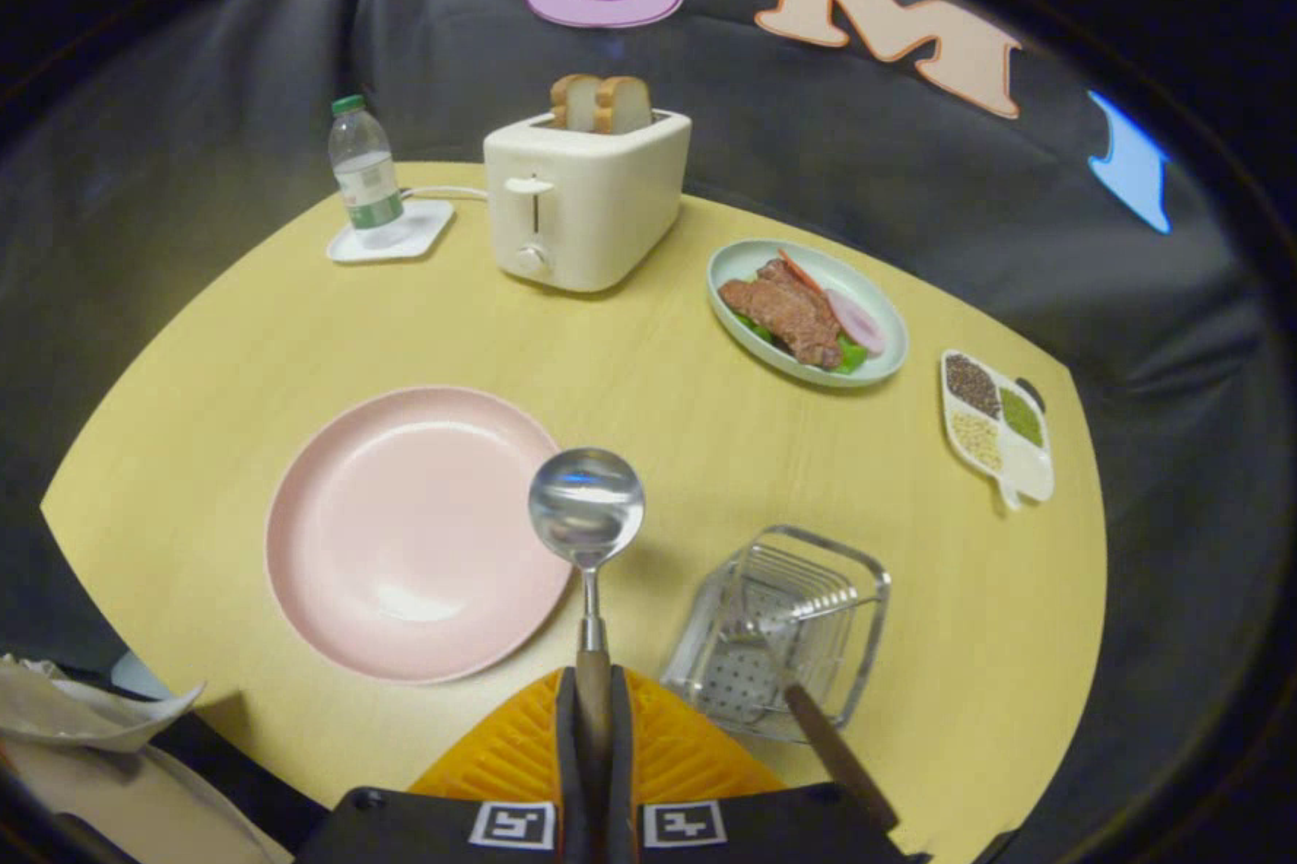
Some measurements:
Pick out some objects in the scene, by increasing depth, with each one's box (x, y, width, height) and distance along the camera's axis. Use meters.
1. pink plate: [266, 387, 304, 296], 0.290 m
2. white toaster: [483, 109, 207, 183], 0.310 m
3. white divided tray: [941, 349, 112, 160], 0.338 m
4. cooked meat: [719, 276, 123, 93], 0.356 m
5. light green plate: [708, 239, 201, 148], 0.421 m

